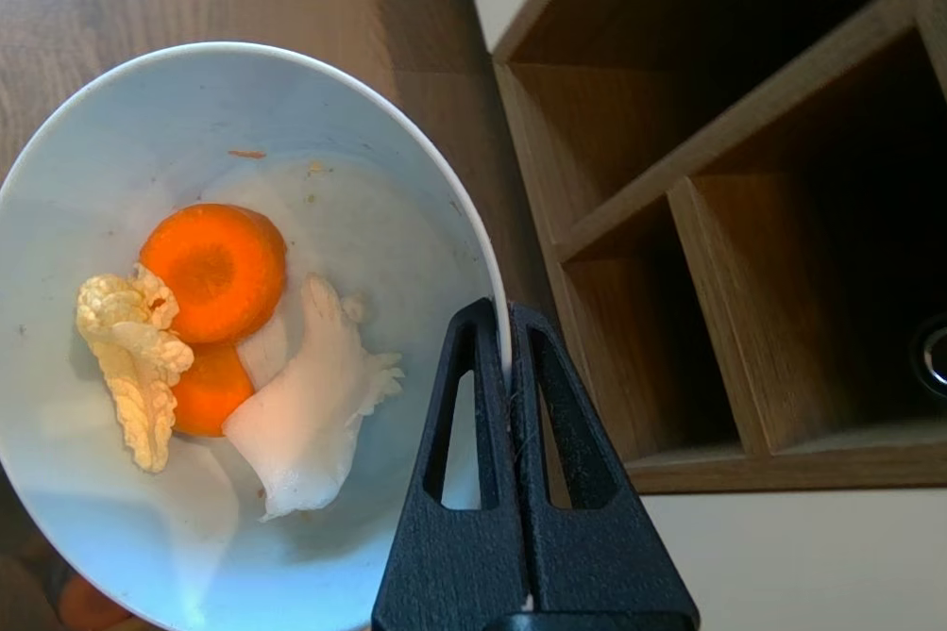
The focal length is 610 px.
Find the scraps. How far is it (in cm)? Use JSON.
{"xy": [222, 348], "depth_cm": 16.5}
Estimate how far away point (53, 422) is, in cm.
14.2
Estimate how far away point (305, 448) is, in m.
0.159
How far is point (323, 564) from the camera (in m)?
0.152
